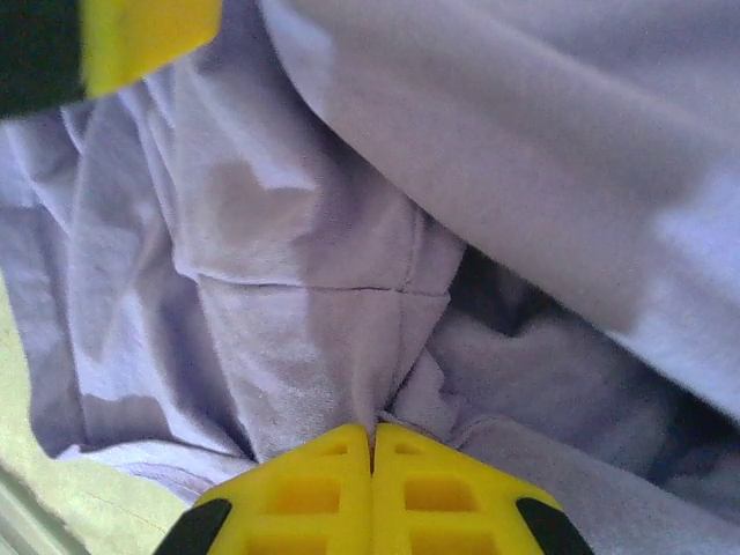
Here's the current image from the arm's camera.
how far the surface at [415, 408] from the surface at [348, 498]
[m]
0.039 meters.
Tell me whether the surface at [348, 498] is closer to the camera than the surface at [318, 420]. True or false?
True.
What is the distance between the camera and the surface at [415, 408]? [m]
0.101 meters.
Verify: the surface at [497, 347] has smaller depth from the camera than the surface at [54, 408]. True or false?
True.
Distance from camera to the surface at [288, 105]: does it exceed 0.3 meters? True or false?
False.
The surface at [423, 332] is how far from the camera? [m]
0.103 meters.
